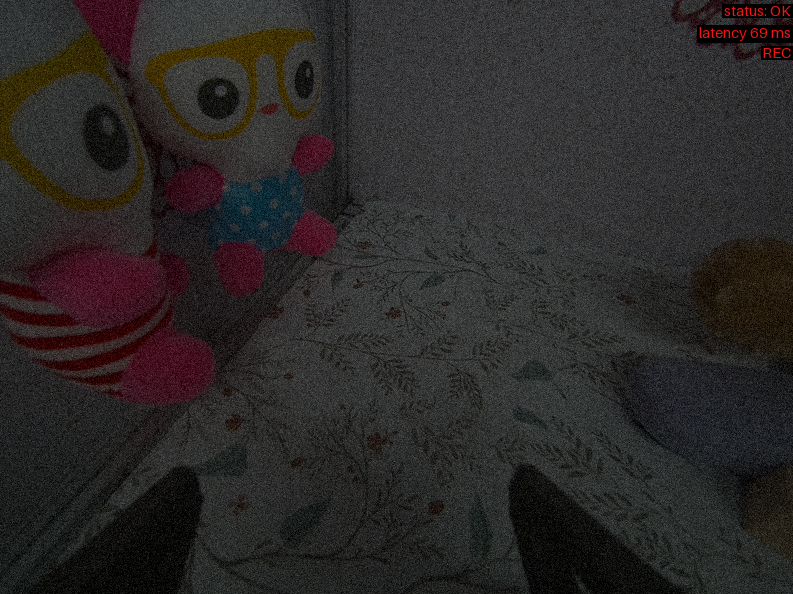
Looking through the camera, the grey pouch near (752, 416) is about 7 inches away.
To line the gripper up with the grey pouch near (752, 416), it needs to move 8 inches right.
